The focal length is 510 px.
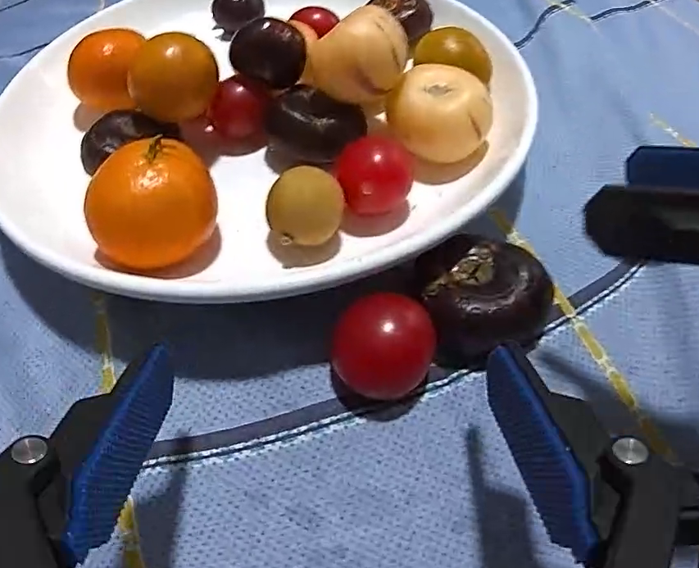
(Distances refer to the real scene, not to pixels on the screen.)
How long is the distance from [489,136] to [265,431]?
14.3 cm

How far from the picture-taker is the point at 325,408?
14.9 centimetres

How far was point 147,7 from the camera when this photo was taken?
260 mm

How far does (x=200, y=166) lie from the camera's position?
0.16 meters

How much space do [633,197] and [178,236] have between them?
0.13 metres

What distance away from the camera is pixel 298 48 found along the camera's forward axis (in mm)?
185

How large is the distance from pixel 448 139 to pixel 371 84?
3.6 centimetres

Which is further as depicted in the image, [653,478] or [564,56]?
[564,56]

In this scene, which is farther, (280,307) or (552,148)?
(552,148)

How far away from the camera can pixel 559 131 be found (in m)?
0.23

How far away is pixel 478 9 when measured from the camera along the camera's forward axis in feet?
1.06

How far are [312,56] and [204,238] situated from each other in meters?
0.08

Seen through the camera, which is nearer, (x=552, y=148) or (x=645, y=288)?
(x=645, y=288)

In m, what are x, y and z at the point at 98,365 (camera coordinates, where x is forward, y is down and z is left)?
(0.155, 0.030, 0.084)

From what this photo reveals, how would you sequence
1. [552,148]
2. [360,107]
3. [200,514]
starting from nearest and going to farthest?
1. [200,514]
2. [360,107]
3. [552,148]

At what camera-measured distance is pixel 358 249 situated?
0.570ft

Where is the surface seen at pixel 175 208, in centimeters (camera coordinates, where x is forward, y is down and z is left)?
(15.0, -2.3, 5.4)

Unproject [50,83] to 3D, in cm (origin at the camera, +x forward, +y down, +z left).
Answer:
(21.9, -10.3, 16.0)

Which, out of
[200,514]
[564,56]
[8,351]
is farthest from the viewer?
[564,56]

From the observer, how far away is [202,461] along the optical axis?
0.14m

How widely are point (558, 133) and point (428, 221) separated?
0.355ft

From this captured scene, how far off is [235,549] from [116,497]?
5.5 centimetres

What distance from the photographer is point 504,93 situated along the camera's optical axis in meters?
0.21
